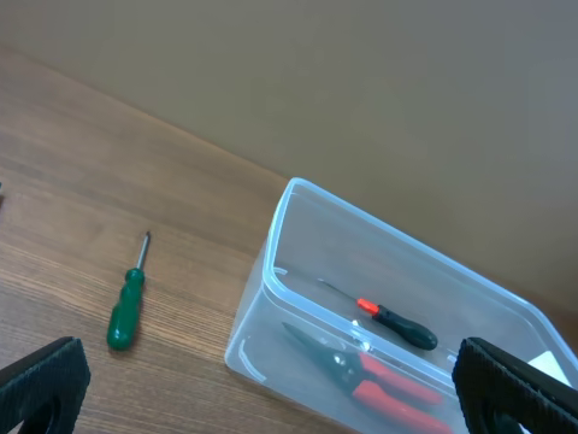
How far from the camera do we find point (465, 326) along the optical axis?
1.469 feet

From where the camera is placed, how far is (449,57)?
548 millimetres

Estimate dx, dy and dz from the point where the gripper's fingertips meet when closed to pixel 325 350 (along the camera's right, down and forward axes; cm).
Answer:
(2.9, 5.8, 17.5)

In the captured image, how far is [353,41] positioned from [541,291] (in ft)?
2.011

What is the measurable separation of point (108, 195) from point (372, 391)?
298 mm

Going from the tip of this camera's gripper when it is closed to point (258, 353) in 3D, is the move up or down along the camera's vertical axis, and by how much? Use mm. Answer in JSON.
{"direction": "down", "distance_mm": 66}

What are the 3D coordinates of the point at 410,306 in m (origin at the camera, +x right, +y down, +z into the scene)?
(0.137, 0.102, 0.447)

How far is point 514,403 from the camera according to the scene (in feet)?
0.244

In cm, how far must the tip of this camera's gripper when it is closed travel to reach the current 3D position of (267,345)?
19.2

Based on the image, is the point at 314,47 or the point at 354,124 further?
the point at 354,124

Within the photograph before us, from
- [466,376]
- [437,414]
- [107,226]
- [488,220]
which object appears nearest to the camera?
[466,376]

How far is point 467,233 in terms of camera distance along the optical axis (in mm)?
706

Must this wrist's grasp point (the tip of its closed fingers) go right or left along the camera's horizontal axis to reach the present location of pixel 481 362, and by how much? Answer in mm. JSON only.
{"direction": "right", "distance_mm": 46}

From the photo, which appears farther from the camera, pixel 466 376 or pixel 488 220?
pixel 488 220

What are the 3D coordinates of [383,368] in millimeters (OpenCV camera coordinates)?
(64, 103, 268)

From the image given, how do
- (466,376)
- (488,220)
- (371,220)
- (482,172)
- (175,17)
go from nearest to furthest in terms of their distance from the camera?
(466,376)
(371,220)
(175,17)
(482,172)
(488,220)

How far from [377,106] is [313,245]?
27.3 centimetres

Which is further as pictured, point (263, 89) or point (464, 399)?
point (263, 89)

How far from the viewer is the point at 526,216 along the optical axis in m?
0.689

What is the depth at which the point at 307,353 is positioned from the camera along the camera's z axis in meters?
0.276

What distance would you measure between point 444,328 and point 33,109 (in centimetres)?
53.7

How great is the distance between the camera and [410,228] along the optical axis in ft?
2.296

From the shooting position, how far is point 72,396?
0.087 metres

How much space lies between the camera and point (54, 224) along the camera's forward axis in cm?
31.8

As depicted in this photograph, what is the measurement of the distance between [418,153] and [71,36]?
535mm

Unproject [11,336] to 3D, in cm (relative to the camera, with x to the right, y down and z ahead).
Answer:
(-17.0, 7.3, 23.1)

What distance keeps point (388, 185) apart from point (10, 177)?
0.520m
